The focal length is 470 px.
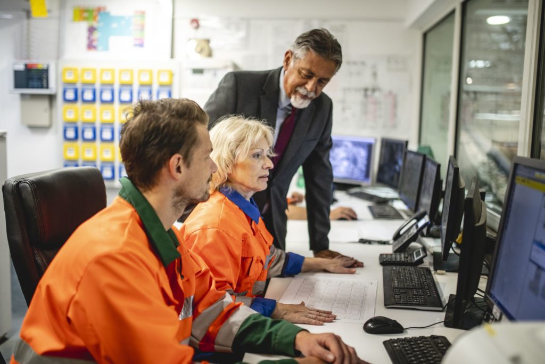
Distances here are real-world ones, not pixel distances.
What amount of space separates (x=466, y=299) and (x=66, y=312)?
0.94 metres

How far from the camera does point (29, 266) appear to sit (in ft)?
4.20

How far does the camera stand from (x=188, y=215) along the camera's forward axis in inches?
65.9

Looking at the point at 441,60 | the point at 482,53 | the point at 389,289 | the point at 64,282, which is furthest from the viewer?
the point at 441,60

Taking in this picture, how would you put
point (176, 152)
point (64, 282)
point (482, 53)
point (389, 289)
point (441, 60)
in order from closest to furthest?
point (64, 282), point (176, 152), point (389, 289), point (482, 53), point (441, 60)

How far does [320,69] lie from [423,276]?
0.90 m

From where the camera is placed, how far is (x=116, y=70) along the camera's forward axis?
13.3 ft

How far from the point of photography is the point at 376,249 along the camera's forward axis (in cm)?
221

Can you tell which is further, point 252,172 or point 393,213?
point 393,213

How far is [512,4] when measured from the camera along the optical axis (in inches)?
86.7

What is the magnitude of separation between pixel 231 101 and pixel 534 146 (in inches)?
49.3

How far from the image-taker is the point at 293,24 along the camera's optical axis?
410cm

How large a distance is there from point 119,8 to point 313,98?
2896 millimetres

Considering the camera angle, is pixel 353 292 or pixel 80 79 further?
pixel 80 79

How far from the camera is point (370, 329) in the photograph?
4.09 ft

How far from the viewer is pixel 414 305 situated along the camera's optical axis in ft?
4.72

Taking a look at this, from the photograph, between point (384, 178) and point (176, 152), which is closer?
point (176, 152)

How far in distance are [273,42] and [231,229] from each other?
9.77 feet

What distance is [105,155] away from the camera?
13.7 ft

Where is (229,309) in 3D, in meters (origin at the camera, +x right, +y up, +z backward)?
(-0.11, -0.34, -1.23)

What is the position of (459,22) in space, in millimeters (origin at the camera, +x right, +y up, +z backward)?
(1170, 996, -2920)

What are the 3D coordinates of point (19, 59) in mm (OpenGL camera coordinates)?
(-2313, 1119, -4266)

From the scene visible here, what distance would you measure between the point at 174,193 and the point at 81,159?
136 inches
